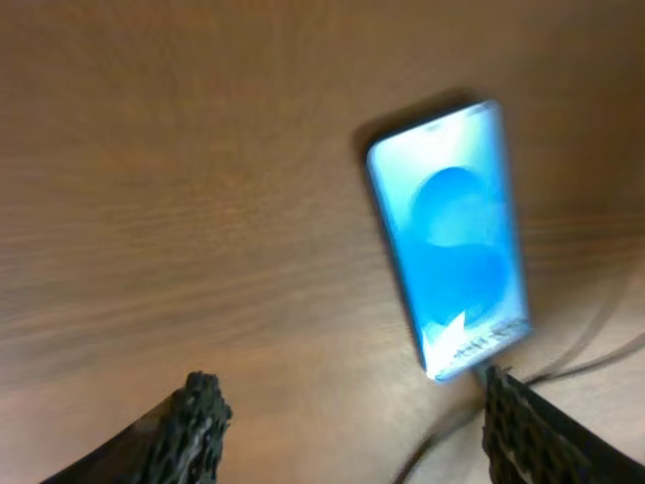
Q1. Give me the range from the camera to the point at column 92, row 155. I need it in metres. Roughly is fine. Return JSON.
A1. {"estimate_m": 0.20}

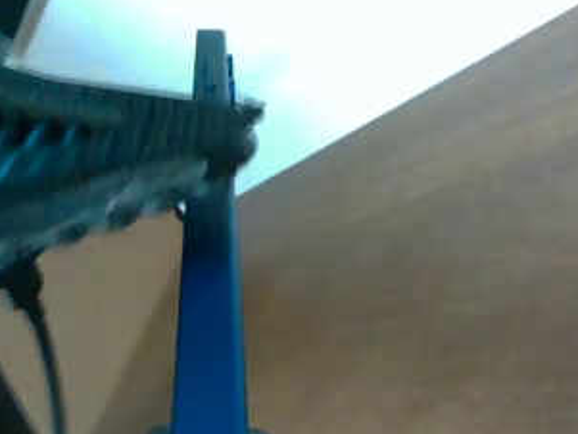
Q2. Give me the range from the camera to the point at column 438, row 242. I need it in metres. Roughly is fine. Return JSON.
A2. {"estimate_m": 0.48}

